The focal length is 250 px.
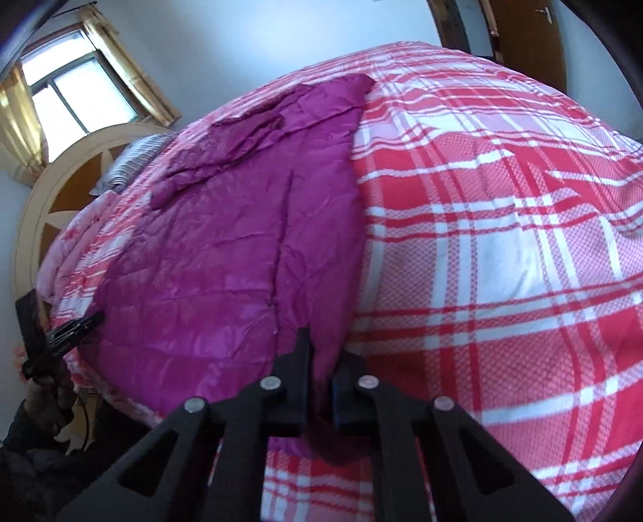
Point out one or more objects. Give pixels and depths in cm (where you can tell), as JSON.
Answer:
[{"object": "curtained window", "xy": [76, 92]}, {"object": "curved wooden headboard", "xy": [44, 201]}, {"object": "plaid cover", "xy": [502, 241], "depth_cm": 10.5}]

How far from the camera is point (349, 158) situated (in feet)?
0.638

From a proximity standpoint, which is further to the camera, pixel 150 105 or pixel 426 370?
pixel 150 105

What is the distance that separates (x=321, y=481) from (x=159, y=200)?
386 mm

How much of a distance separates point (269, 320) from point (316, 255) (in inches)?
1.76

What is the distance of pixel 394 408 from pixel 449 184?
0.145 metres

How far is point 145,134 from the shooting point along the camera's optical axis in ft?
4.299

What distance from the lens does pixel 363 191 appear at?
6.56 inches

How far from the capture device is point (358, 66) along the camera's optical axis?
1.721 feet

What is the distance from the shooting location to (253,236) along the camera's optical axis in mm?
175

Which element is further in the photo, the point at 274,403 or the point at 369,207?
the point at 369,207

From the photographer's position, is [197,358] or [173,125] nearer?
[197,358]

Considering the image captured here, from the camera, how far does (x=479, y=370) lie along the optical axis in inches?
3.31

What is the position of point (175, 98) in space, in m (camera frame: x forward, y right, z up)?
(1.707, -1.399, 1.777)

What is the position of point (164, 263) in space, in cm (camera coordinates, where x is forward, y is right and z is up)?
(21.5, -15.0, 1.2)

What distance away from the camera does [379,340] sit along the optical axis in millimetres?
109

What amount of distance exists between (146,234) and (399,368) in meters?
0.346

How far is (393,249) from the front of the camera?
0.432 ft
